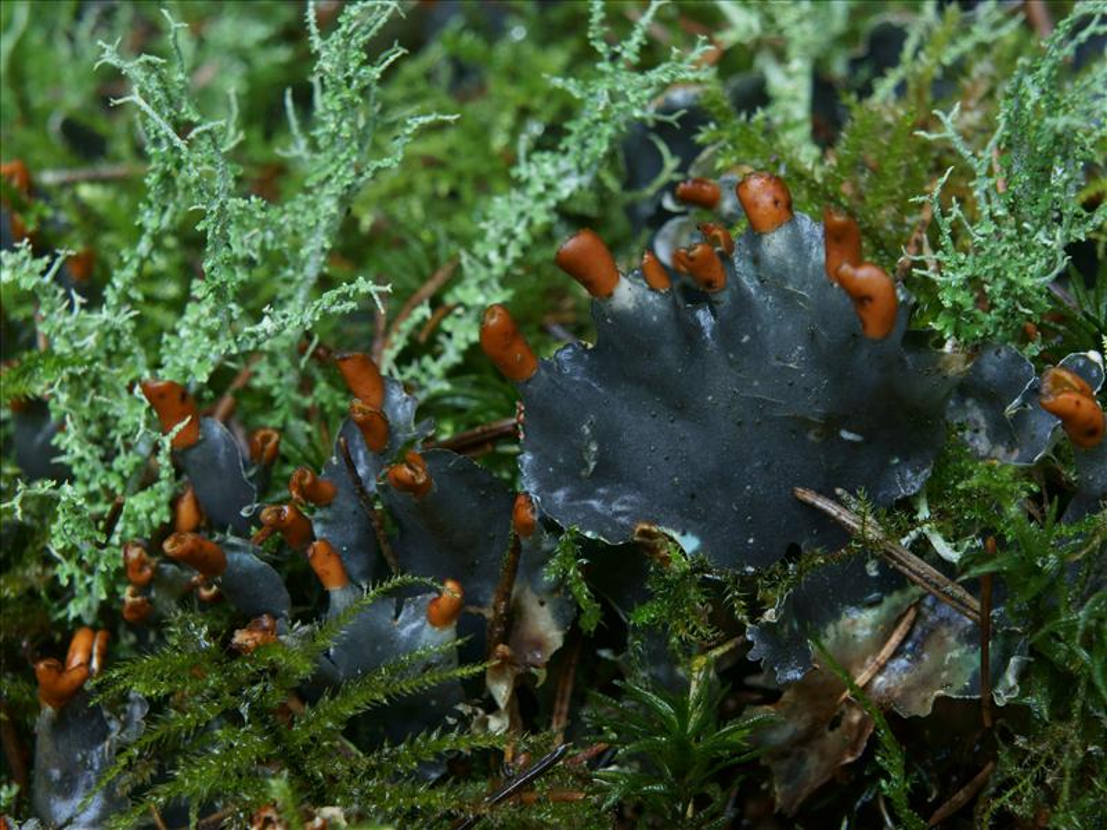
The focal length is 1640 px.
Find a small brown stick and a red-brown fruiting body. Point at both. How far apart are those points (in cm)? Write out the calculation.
Small brown stick: at (895, 555), depth ≈ 12.4 cm
Red-brown fruiting body: at (72, 668), depth ≈ 13.3 cm
Gap in the image plane ≈ 6.6 cm
Depth gap = 13.3 - 12.4 = 0.9 cm
Total distance = √(gap in the image plane² + depth gap²) = √(6.6² + 0.9²) = 6.7 cm
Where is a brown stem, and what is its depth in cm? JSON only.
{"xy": [985, 639], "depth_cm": 11.9}
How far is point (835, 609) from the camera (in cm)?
12.6
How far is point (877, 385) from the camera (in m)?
0.122
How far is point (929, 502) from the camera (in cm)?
12.7
